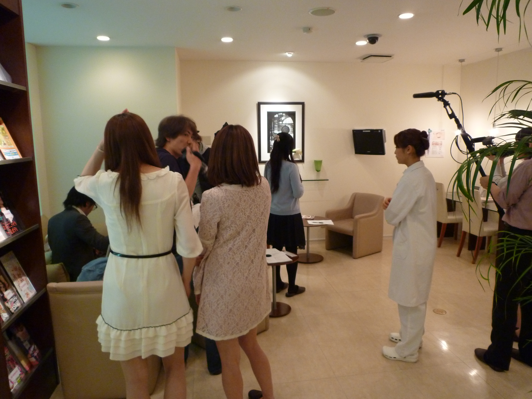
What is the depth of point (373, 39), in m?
3.921
